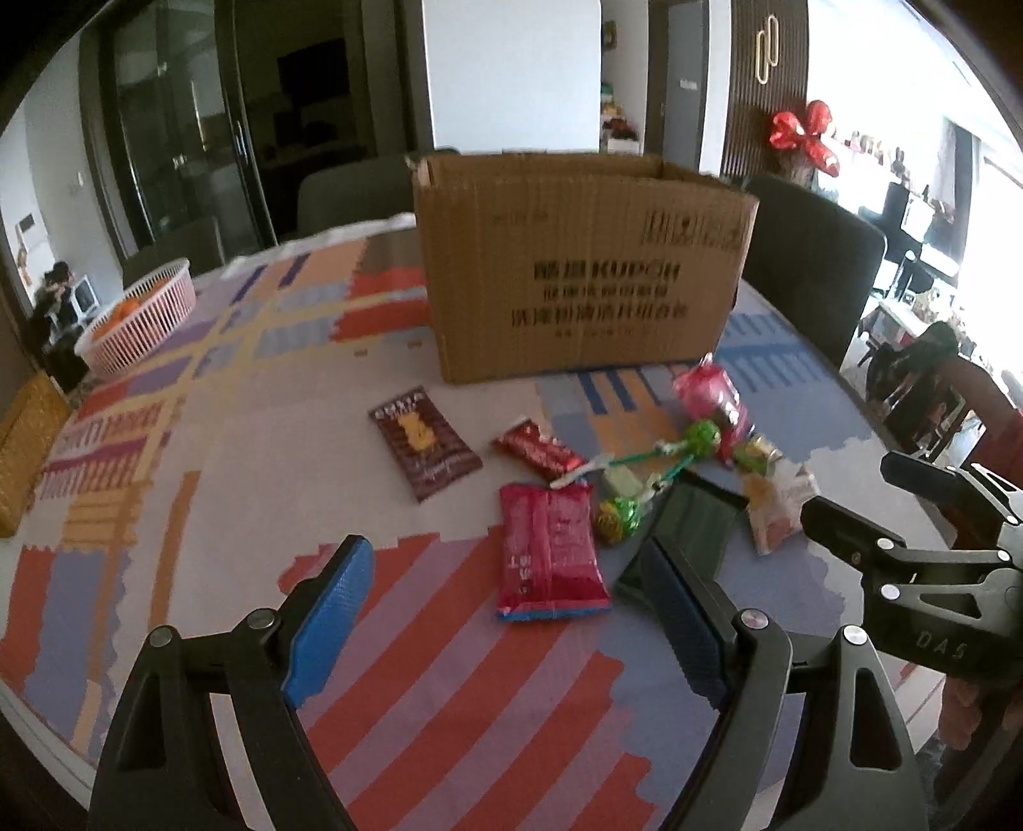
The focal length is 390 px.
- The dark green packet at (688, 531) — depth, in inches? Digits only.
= 7.9
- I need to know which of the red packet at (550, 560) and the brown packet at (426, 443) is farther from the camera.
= brown packet
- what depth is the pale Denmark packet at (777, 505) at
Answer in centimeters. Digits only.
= 19.0
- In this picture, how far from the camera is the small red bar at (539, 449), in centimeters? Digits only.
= 23.3
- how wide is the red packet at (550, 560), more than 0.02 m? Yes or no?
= Yes
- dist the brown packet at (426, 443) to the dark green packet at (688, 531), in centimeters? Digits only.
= 17.0
